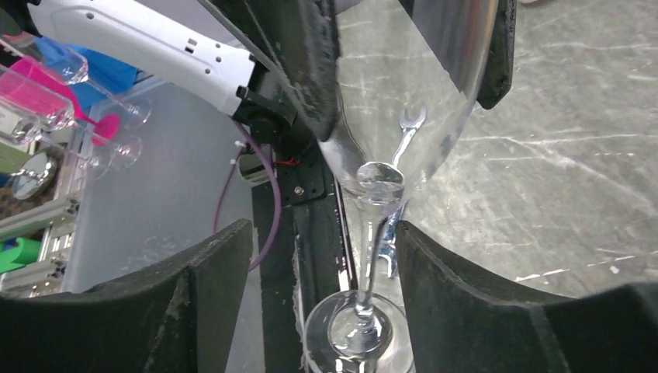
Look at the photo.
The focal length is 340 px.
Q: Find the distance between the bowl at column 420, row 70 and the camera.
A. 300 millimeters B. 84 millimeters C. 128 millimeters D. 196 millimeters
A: B. 84 millimeters
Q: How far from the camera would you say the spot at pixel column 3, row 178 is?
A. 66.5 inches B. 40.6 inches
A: B. 40.6 inches
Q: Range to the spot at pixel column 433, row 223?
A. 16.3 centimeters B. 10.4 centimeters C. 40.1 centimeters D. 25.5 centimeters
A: C. 40.1 centimeters
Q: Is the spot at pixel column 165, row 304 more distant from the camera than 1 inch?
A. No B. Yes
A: B. Yes
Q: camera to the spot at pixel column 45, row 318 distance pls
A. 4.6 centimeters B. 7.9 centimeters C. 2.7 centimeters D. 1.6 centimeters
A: A. 4.6 centimeters
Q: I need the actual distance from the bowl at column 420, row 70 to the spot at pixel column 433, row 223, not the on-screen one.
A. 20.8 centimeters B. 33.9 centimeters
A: B. 33.9 centimeters
